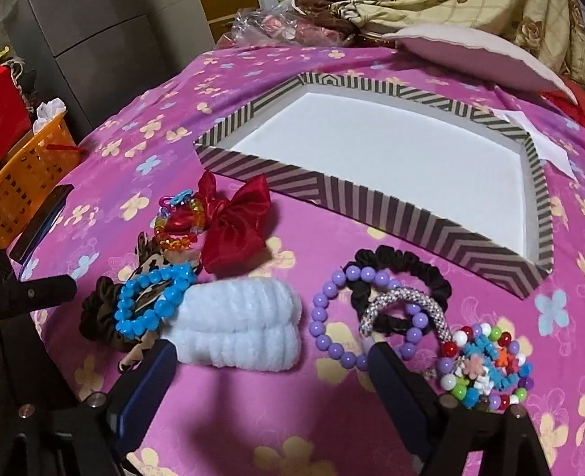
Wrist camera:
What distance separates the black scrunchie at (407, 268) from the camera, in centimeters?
approximately 17.0 centimeters
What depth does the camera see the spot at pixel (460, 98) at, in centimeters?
approximately 35.8 centimeters
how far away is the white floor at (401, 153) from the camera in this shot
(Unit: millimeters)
approximately 256 millimeters
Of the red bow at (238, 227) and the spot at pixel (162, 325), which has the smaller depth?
the spot at pixel (162, 325)
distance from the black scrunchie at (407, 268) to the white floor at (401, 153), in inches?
approximately 5.6 inches
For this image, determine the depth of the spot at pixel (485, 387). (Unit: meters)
approximately 0.105 meters
